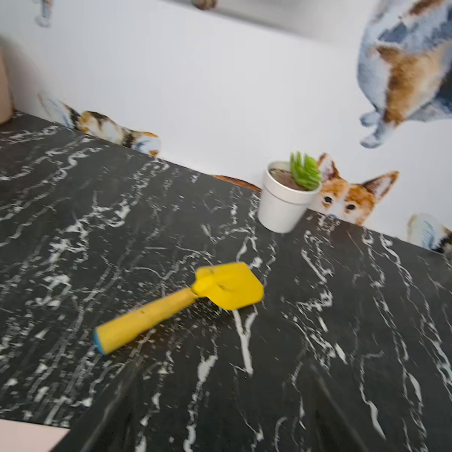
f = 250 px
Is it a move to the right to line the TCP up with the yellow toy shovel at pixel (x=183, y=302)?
no
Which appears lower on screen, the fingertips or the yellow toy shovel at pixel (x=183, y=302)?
The fingertips.
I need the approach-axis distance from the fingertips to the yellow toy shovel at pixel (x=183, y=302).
14.7 centimetres.
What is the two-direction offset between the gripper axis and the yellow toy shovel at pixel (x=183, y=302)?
Left 4.4 centimetres, down 9.9 centimetres.
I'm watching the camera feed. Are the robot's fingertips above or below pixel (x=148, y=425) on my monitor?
Above.
